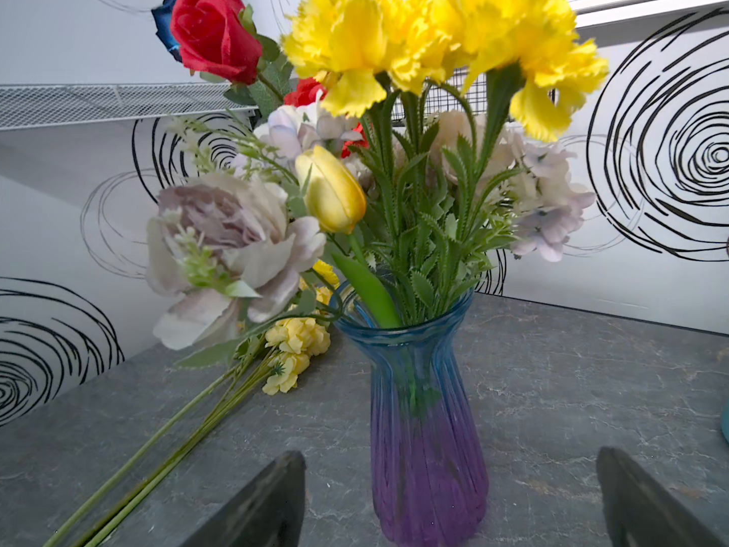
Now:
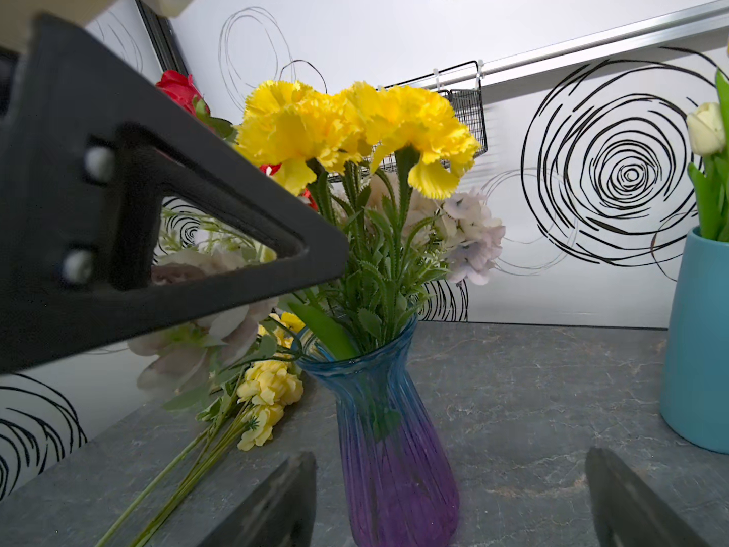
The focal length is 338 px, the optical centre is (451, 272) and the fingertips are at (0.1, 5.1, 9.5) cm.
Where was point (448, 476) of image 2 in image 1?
[480, 462]
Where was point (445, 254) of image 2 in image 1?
[518, 219]
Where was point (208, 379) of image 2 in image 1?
[238, 335]
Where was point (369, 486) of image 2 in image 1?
[398, 458]
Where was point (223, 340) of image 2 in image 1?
[257, 291]
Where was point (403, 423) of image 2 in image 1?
[442, 403]
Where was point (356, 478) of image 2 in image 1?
[384, 448]
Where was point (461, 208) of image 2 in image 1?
[543, 164]
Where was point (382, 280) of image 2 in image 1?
[445, 240]
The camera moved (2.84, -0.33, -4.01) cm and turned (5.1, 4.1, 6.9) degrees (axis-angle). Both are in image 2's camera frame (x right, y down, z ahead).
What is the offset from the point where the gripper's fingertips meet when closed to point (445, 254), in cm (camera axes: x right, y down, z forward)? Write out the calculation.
In image 1: (518, 219)
Lens distortion: small
Corrected for the turn = (518, 219) rotated by (-5.1, -4.1, -6.9) degrees = (488, 244)
Parallax in x = 488 - 445 = 43 px
Pixels from centre = 488 - 451 = 37 px
Depth = (focal length * move right - pixels from centre * move ahead) / parallax = (338 * 2.84 - 37 * (-4.01)) / 43 = (959.92 - (-148.37)) / 43 = 1108.29 / 43 = 25.8 cm
Right of the camera = (x - centre x) * depth / focal length = (445 - 451) * 25.8 / 338 = -0.5 cm
Down from the camera = (y - centre y) * depth / focal length = (254 - 272) * 25.8 / 338 = -1.4 cm
Offset = (right, down, depth) - fingertips = (-0.5, -1.4, 25.8) - (0.1, 5.1, 9.5) = (-0.6, -6.5, 16.3) cm
Would closing now pinch that exact spot? no
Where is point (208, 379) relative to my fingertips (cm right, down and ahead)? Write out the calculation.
In image 1: (238, 335)
Lens distortion: small, but non-square pixels can throw off triangulation
Depth by eye: about 17.0 cm
Right of the camera: about -12.2 cm
Down from the camera: about 5.0 cm
Offset = (right, down, depth) - fingertips = (-12.2, 5.0, 17.0) - (0.1, 5.1, 9.5) = (-12.3, -0.1, 7.5) cm
Would closing now pinch that exact spot? no
